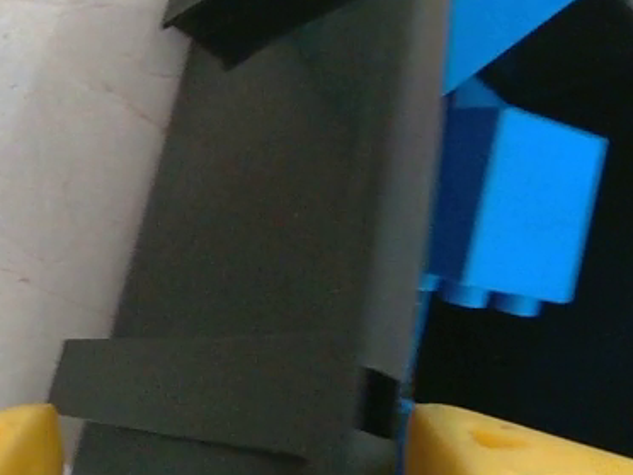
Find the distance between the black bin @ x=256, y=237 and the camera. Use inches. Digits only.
4.7
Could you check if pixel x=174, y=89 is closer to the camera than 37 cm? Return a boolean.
true
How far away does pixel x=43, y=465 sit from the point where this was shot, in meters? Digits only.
0.081
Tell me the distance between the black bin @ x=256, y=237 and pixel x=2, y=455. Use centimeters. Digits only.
5.8
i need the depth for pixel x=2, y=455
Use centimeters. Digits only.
7.1
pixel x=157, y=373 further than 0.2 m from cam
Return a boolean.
false
